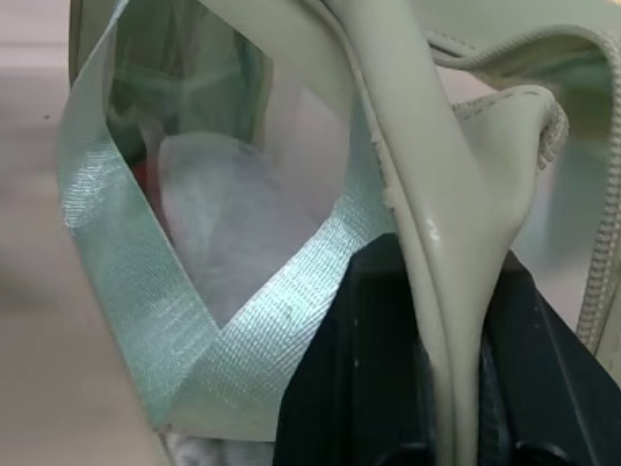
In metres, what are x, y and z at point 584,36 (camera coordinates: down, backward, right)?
(-0.030, -0.093, 0.041)

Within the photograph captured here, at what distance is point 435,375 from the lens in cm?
6.3

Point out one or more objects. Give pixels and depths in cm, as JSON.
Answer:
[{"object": "top zipper", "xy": [615, 190], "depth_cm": 8.6}]

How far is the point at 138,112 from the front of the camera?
237mm

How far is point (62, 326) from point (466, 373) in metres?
0.221

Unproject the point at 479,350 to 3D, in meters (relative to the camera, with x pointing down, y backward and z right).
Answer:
(0.012, -0.065, 0.017)

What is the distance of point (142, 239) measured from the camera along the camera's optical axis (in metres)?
0.197

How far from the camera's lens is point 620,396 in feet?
0.198

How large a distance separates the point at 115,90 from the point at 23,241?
96 millimetres

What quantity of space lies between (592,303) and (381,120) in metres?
0.042

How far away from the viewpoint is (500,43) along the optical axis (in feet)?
0.333

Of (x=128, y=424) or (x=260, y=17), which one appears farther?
(x=128, y=424)

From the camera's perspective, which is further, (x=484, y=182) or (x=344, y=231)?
(x=344, y=231)

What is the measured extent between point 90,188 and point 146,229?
0.044 meters

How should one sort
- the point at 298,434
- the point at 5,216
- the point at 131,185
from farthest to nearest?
1. the point at 5,216
2. the point at 131,185
3. the point at 298,434

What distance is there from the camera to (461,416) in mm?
63

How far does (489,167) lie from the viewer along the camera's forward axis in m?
0.080

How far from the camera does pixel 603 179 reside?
9.1 centimetres
